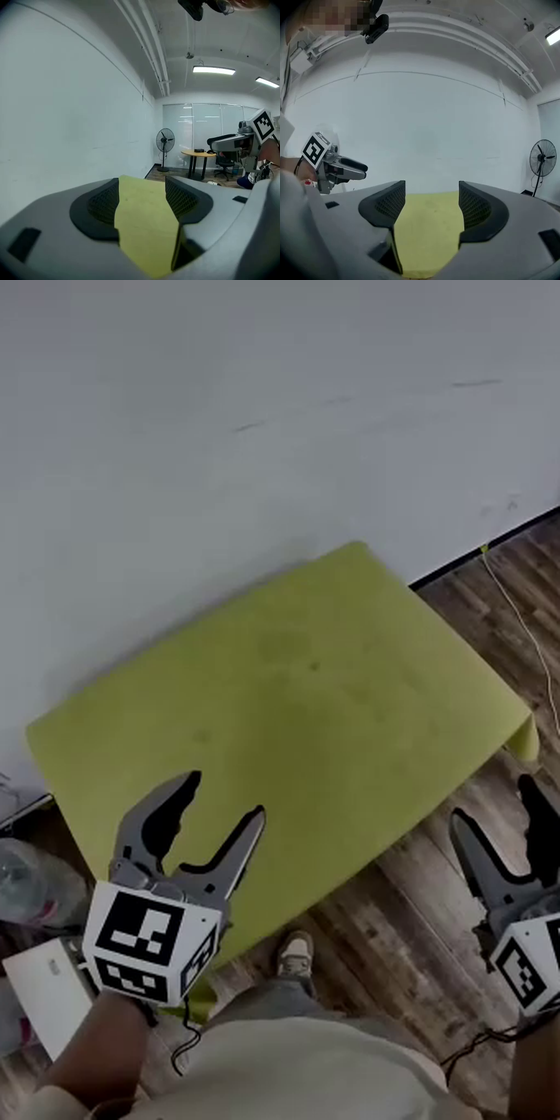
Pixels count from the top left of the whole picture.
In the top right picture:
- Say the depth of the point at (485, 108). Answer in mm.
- 919 millimeters
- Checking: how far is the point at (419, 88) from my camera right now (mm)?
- 900 millimeters
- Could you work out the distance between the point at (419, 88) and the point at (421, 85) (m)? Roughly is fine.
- 0.06 meters
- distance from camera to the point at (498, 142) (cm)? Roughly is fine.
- 90 centimeters
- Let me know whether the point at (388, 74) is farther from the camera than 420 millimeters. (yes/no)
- yes
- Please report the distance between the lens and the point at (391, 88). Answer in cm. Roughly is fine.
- 89 centimeters
